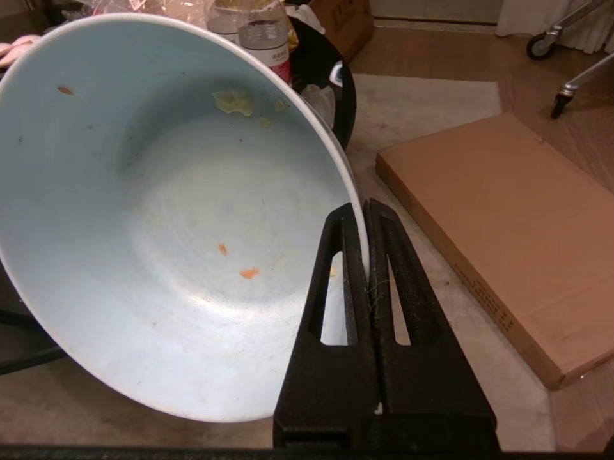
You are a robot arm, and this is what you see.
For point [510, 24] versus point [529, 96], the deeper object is point [510, 24].
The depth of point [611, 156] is 1.2 m.
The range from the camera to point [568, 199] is 1.0 m.
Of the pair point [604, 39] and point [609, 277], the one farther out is point [604, 39].
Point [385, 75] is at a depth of 1.6 m.
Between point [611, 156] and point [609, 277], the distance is 0.6 m.
